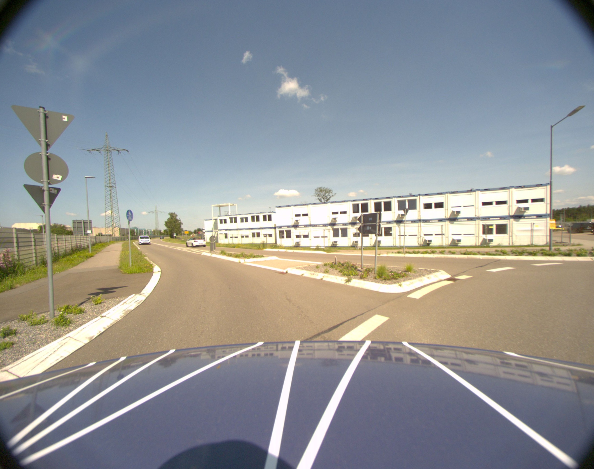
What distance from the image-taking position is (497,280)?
664 cm

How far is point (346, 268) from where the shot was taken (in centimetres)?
854

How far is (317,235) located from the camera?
26.4 meters

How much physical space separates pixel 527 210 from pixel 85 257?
3814 cm

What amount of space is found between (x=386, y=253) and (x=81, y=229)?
44474 mm

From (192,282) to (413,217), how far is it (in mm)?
22140

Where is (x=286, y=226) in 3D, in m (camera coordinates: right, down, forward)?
(-1.57, -1.38, 27.92)

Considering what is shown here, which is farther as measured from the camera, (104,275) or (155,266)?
(155,266)

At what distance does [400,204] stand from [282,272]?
2453 cm

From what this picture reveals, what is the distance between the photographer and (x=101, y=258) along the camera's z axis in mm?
18410

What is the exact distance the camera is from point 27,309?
502cm

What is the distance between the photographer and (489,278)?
6.83 metres

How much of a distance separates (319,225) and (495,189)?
1744 centimetres

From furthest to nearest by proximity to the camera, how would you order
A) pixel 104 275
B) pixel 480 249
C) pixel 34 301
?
1. pixel 480 249
2. pixel 104 275
3. pixel 34 301

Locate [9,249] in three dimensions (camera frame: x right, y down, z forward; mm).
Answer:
(-11973, 524, 8661)

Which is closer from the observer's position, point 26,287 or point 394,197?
point 26,287

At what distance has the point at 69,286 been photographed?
733 cm

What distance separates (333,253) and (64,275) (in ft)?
50.6

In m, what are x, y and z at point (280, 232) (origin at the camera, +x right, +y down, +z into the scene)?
(-2.51, -0.59, 29.05)

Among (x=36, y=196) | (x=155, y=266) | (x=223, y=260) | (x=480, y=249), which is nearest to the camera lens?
(x=36, y=196)

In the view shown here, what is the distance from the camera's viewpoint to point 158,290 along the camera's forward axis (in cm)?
656

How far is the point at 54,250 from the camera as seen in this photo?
46.9 ft

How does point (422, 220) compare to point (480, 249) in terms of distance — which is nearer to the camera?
point (480, 249)
